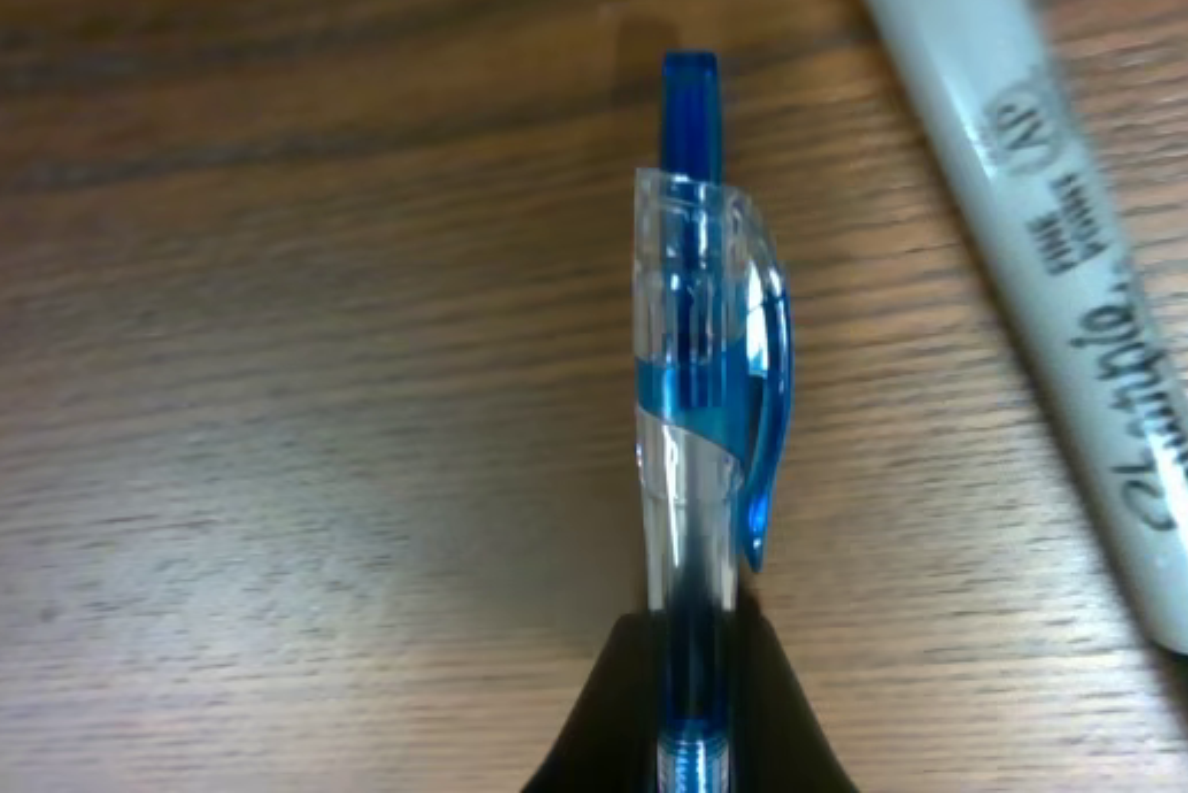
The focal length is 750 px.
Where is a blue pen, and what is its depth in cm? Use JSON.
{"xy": [711, 302], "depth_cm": 7.5}
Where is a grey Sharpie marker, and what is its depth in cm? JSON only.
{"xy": [950, 10], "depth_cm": 6.1}
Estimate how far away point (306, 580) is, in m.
0.101
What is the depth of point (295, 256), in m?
0.084
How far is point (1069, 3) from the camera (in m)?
0.067
